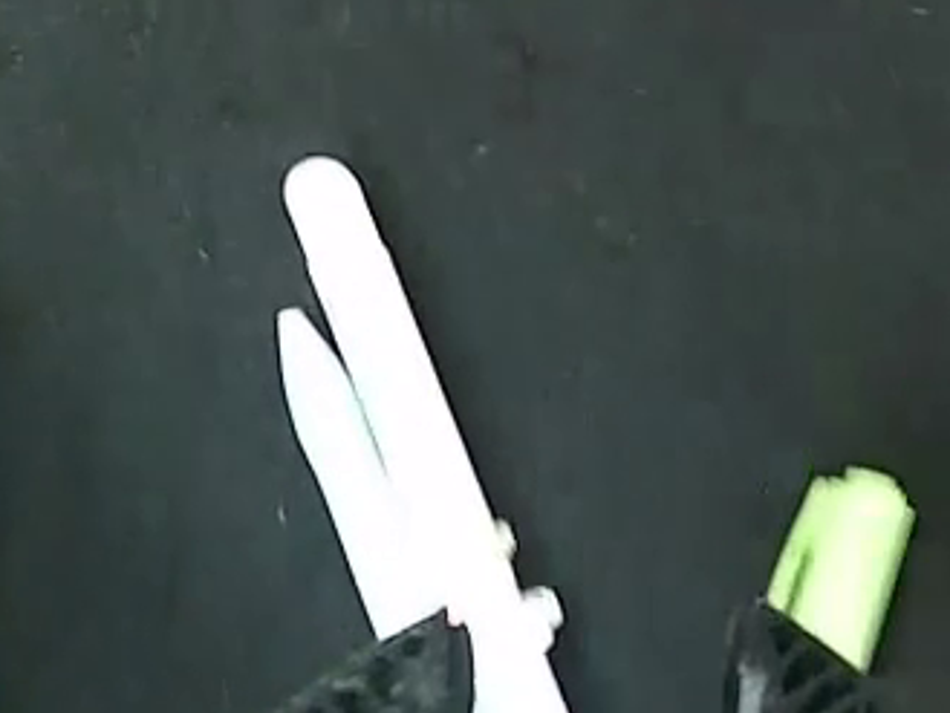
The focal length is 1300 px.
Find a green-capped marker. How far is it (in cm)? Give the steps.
Location: (841, 558)
Edge pixels: (782, 544), (896, 577)
Size in the image = sqrt((896 - 782)^2 + (577 - 544)^2) = 119 px
Real size: about 1.8 cm
Distance from the camera = focal length * real size / size in the image = 1300 * 1.8 / 119 = 19.7 cm
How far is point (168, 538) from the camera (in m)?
0.208
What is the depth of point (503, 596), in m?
0.200
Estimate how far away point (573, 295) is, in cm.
20.6
